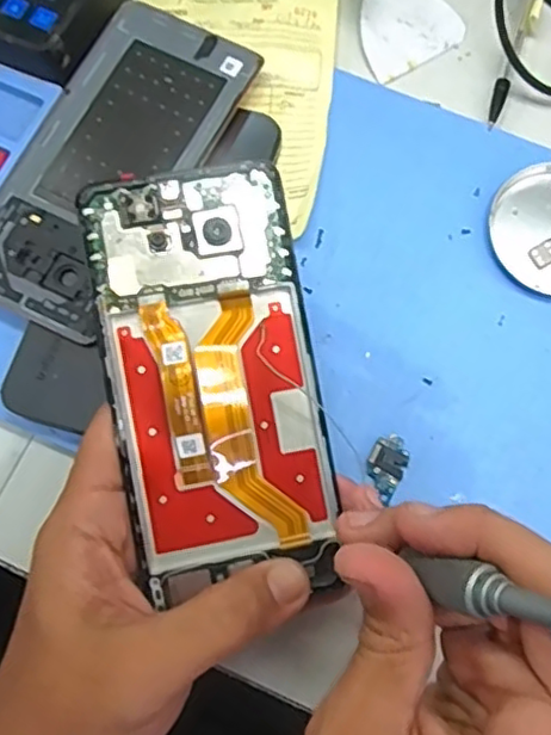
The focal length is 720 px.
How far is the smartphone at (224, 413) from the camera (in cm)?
26.5
